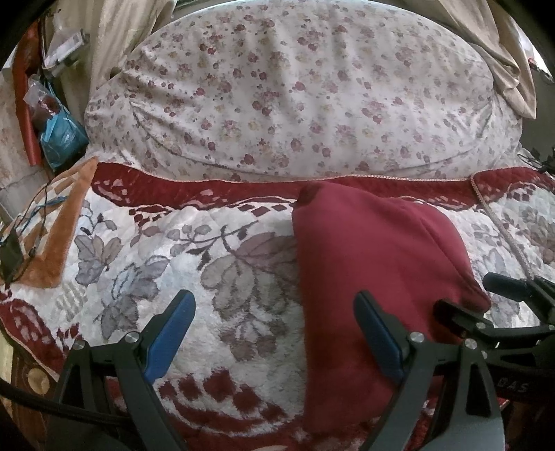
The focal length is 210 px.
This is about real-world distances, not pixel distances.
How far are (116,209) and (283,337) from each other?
434mm

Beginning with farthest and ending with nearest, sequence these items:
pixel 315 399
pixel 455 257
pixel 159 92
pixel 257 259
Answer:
pixel 159 92, pixel 257 259, pixel 455 257, pixel 315 399

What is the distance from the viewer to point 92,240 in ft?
1.016

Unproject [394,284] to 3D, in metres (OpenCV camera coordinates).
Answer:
(0.097, 0.043, 0.151)

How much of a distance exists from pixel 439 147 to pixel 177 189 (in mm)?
671

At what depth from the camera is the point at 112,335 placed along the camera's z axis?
0.183 metres

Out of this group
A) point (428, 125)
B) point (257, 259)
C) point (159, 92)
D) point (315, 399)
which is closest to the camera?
point (315, 399)

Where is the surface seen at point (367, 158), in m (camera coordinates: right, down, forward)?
(0.211, -0.168, 0.430)

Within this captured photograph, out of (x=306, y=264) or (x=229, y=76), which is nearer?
(x=306, y=264)

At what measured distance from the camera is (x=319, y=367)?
121 mm

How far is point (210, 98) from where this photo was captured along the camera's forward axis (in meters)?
0.446

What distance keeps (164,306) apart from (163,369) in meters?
0.177

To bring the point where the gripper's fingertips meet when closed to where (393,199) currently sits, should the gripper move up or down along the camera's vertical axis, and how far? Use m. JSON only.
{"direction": "up", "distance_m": 0.075}

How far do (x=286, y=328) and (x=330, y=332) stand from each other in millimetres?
74

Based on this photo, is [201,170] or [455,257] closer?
[455,257]

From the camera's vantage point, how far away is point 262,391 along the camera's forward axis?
0.154 m

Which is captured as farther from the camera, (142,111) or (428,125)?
(142,111)

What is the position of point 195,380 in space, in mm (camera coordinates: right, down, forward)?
(-77, 145, 162)

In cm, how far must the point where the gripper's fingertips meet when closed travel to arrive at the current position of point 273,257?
13.6

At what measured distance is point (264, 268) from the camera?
0.255 m

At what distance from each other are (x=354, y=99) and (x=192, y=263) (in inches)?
18.93

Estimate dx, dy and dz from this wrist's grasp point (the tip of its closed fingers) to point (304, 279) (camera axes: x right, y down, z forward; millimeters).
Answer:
(26, 6, 50)

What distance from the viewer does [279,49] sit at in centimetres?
36.9

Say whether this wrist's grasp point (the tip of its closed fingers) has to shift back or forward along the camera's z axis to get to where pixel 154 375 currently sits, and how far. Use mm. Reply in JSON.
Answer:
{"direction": "back", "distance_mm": 71}

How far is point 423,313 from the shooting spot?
13.3cm

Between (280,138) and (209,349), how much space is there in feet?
1.378

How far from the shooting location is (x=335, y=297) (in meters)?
0.147
